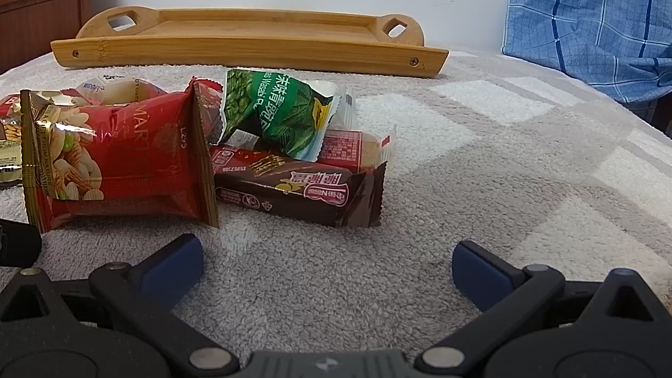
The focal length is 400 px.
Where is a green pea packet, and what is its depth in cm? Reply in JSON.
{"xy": [274, 112], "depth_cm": 18.8}
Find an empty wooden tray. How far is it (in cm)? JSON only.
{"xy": [248, 42], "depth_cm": 32.9}
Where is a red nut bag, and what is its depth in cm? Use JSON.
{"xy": [119, 160], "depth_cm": 13.4}
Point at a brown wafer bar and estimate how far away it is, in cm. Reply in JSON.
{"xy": [301, 192], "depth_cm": 16.4}
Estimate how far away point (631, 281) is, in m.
0.07
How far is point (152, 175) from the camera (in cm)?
14.1
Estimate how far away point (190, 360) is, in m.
0.05
